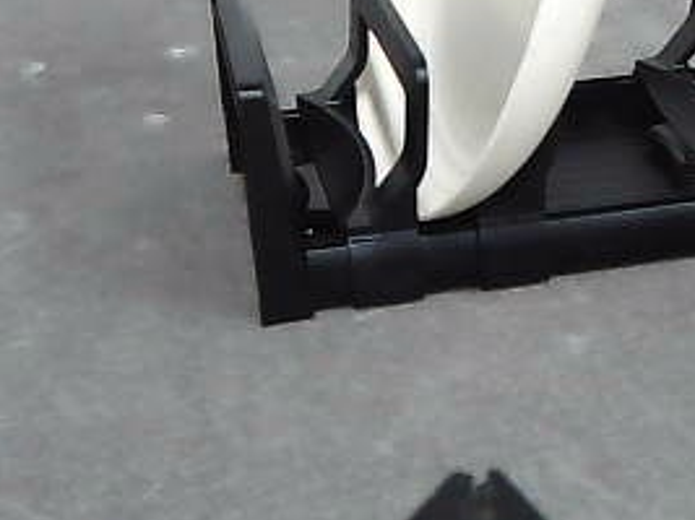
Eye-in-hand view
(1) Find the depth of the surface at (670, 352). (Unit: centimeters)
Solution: Roughly 34.6 cm.
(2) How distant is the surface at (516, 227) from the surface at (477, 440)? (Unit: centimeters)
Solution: Roughly 8.4 cm.
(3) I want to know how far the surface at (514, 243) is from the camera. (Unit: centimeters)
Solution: Roughly 37.4 cm.
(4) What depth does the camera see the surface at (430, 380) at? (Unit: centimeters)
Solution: Roughly 34.0 cm.
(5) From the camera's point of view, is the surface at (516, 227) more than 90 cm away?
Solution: No.
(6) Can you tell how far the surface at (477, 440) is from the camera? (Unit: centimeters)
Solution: Roughly 31.8 cm.
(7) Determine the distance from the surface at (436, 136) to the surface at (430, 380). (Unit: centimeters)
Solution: Roughly 8.1 cm.
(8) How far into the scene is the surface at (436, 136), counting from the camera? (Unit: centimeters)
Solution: Roughly 37.3 cm.
